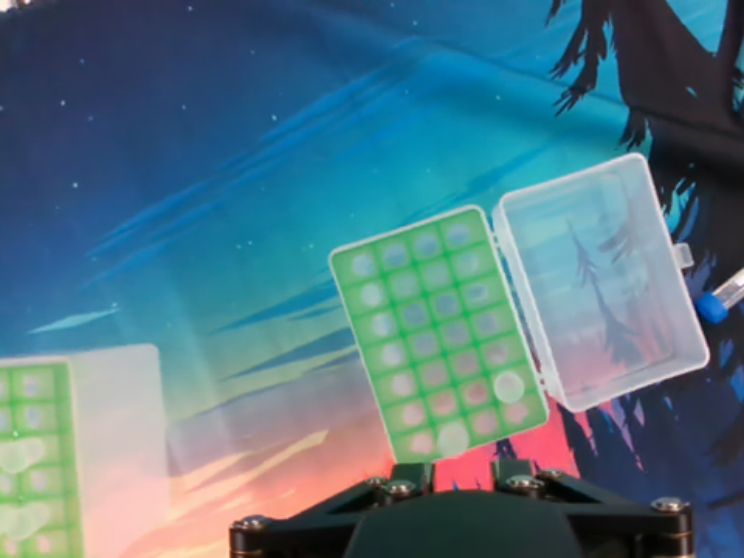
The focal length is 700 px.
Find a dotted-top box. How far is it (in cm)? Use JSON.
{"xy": [419, 276], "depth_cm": 37.0}
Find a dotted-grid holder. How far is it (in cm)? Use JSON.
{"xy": [22, 487], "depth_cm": 36.5}
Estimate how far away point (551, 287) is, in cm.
50.5
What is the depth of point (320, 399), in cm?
50.3
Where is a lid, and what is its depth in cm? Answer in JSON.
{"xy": [594, 261], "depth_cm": 50.6}
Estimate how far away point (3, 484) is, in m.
0.364
